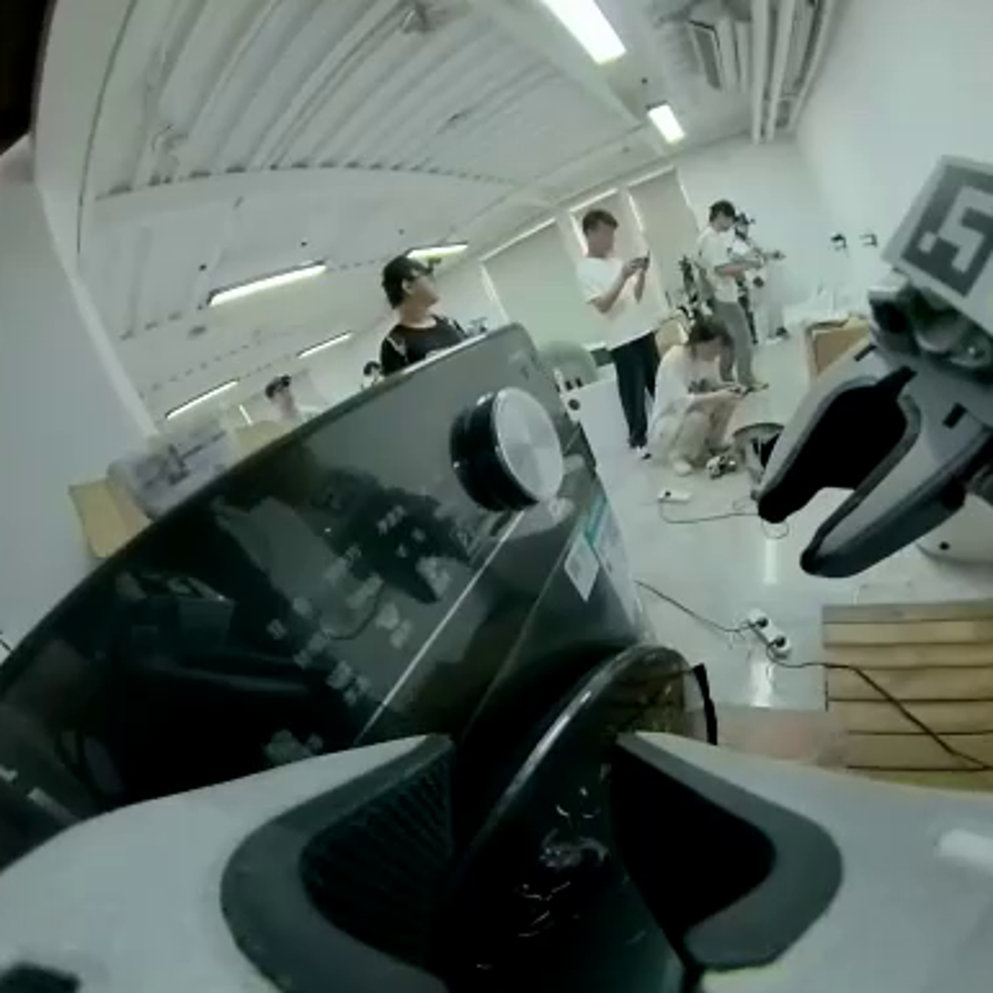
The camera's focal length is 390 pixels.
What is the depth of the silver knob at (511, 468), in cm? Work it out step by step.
Real size ~ 5.8 cm
Edge pixels: (485, 398), (526, 507)
Size in the image = sqrt((526 - 485)**2 + (507 - 398)**2) = 116 px
Depth = focal length * real size / size in the image = 390 * 5.8 / 116 = 19.5 cm
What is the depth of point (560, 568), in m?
0.241
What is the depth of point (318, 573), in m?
0.116
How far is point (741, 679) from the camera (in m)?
1.090
